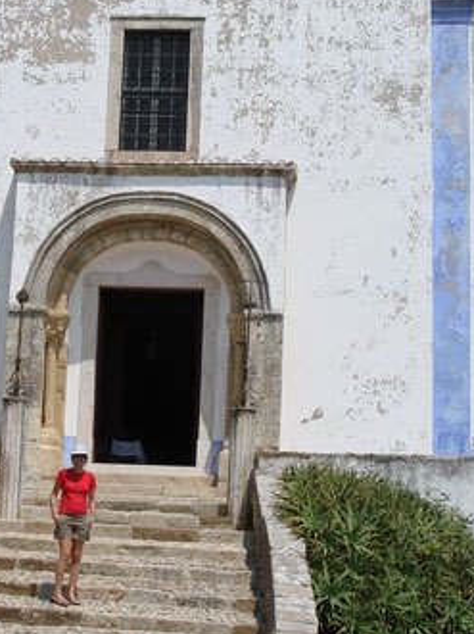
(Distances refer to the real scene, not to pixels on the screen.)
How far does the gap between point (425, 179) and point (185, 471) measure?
4.77m

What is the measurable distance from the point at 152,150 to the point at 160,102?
0.66 m

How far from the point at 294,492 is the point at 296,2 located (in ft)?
22.9

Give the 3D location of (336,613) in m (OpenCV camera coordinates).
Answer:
(0.90, 2.71, 12.25)

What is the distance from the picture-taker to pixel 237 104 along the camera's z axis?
17.2 meters

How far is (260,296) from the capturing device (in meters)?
16.1

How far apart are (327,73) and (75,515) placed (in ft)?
25.5

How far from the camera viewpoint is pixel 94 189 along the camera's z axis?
16.4 m

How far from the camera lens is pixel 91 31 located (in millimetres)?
17399

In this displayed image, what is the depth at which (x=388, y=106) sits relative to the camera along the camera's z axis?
17.1m

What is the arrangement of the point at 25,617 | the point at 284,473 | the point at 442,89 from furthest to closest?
1. the point at 442,89
2. the point at 284,473
3. the point at 25,617

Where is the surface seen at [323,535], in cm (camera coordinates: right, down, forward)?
(84, 214, 1312)

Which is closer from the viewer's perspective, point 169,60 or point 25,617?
point 25,617

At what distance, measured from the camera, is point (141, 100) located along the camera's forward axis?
1732cm

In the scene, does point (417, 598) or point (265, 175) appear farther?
point (265, 175)

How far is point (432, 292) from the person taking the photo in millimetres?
16660

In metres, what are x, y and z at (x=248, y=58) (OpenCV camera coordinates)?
(0.15, -3.39, 17.27)

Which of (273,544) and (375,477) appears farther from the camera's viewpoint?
(375,477)

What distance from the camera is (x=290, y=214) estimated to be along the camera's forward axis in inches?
661

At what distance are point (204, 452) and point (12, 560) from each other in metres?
3.95

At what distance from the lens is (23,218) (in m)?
16.4

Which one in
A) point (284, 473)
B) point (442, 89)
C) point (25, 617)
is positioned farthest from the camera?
point (442, 89)

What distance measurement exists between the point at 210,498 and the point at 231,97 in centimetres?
529
